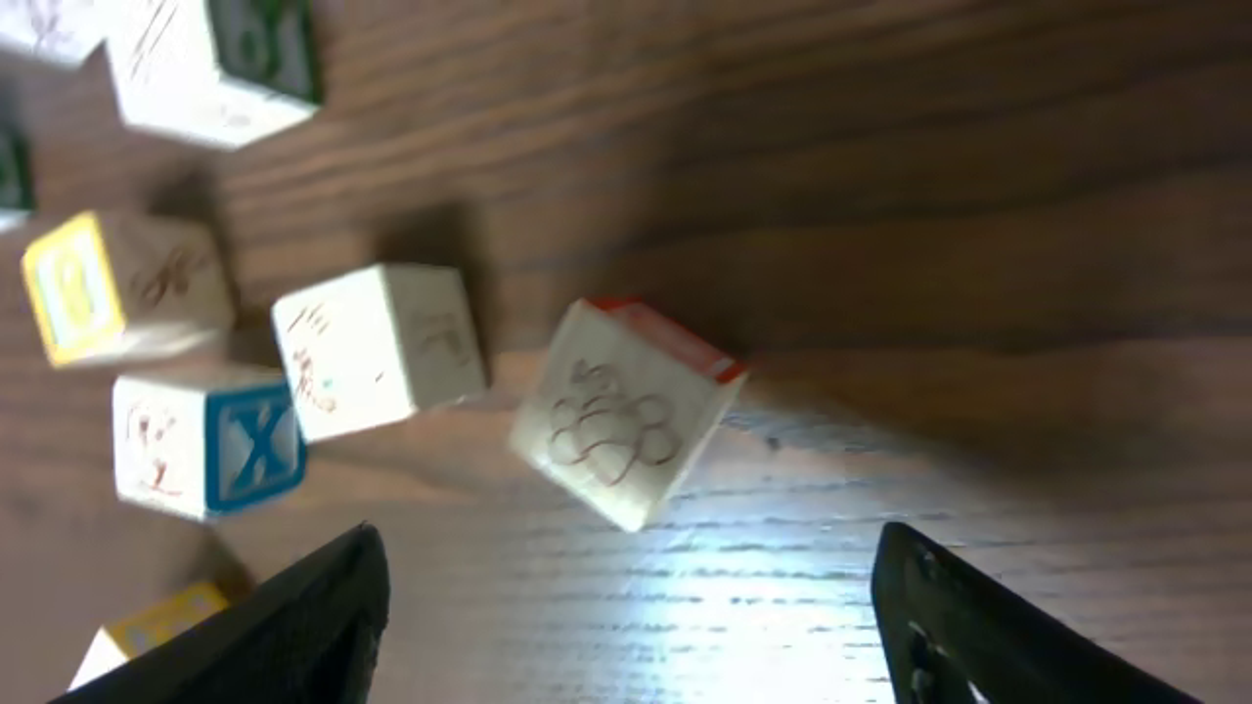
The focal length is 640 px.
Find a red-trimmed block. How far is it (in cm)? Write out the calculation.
Pixel: (626, 409)
Opposite edges: (546, 359), (698, 456)
Apparent size = √((698 - 546)² + (456 - 359)²) = 180 px
Physical size ≈ 3.2 cm
Distance from the camera = focal length × physical size / apparent size = 640 × 3.2 / 180 = 11.4 cm
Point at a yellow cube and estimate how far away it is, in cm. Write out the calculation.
Pixel: (114, 288)
Opposite edges: (120, 212), (134, 360)
Apparent size = √((134 - 120)² + (360 - 212)²) = 149 px
Physical size ≈ 3.7 cm
Distance from the camera = focal length × physical size / apparent size = 640 × 3.7 / 149 = 15.9 cm
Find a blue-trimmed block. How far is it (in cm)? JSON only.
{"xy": [206, 440], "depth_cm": 14.3}
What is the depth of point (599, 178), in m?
0.138
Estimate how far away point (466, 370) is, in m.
0.143
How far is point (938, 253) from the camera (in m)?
0.117
